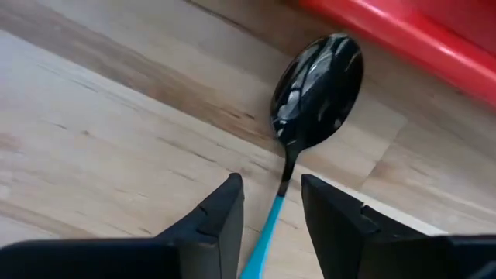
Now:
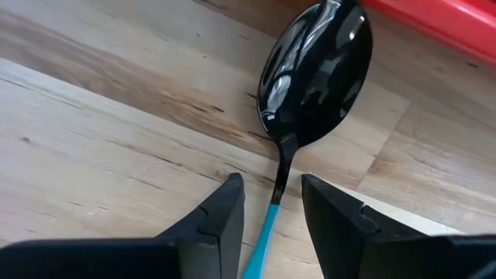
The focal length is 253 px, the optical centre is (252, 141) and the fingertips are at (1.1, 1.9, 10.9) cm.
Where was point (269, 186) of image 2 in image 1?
[278, 180]
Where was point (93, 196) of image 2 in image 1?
[135, 184]
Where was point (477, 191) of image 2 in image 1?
[461, 198]
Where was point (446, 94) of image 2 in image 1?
[438, 115]
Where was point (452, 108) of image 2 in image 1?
[442, 127]
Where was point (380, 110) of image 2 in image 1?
[380, 123]
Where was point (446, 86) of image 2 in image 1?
[438, 109]
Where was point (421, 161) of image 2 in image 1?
[414, 168]
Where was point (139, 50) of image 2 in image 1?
[188, 64]
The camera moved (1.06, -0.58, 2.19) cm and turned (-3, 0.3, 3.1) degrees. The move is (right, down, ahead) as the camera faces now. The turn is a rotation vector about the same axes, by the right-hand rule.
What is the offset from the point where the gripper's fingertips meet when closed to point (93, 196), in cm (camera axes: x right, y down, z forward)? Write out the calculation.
Match in image 1: (135, 184)
Lens distortion: small
Corrected for the turn = (135, 184) rotated by (3, -0.3, -3.1) degrees = (136, 177)
Disparity in x = 136 - 93 = 43 px
Pixels from centre = 136 - 252 = -116 px
Depth = (focal length * move right - pixels from centre * move ahead) / disparity = (253 * 1.06 - (-116) * 2.19) / 43 = (268.18 - (-254.04)) / 43 = 522.22 / 43 = 12.1 cm
Right of the camera = (x - centre x) * depth / focal length = (93 - 252) * 12.1 / 253 = -7.6 cm
Down from the camera = (y - centre y) * depth / focal length = (196 - 141) * 12.1 / 253 = 2.6 cm
Offset = (right, down, depth) - fingertips = (-7.6, 2.6, 12.1) - (1.1, 1.9, 10.9) = (-8.7, 0.7, 1.2) cm
Between the fingers? no
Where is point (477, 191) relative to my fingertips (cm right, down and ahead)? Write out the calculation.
Match in image 1: (461, 198)
Lens distortion: small
Corrected for the turn = (461, 198) rotated by (3, -0.3, -3.1) degrees = (459, 173)
Disparity in x = 459 - 477 = -18 px
Pixels from centre = 459 - 252 = 207 px
Depth = (focal length * move right - pixels from centre * move ahead) / disparity = (253 * 1.06 - 207 * 2.19) / (-18) = (268.18 - 453.33) / (-18) = -185.15 / (-18) = 10.3 cm
Right of the camera ~ 9.3 cm
Down from the camera ~ 2.1 cm
Offset = (right, down, depth) - fingertips = (9.3, 2.1, 10.3) - (1.1, 1.9, 10.9) = (8.2, 0.2, -0.6) cm
Between the fingers? no
